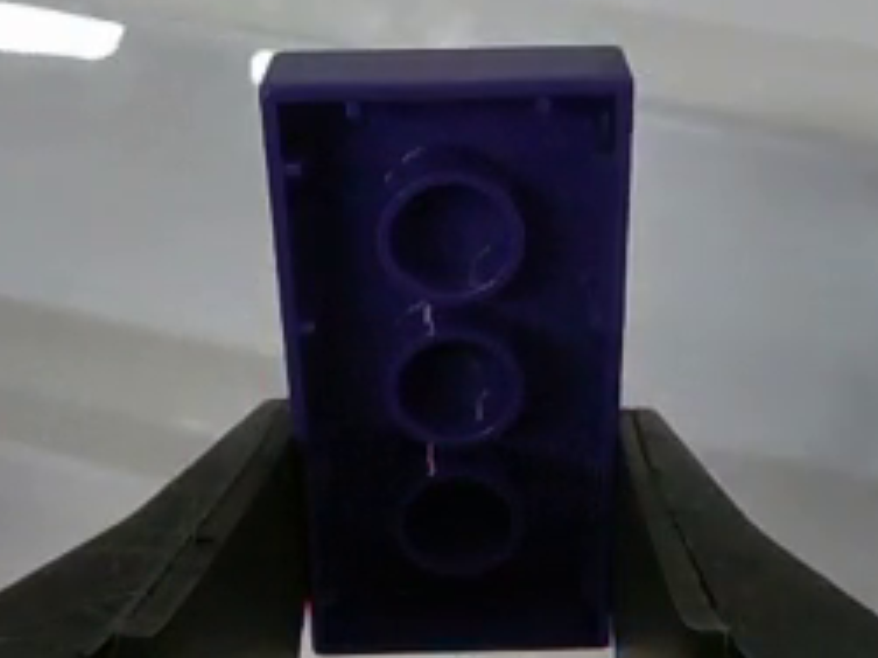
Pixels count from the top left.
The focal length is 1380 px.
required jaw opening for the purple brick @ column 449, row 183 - 0.03 m.
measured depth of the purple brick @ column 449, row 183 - 0.12 m.
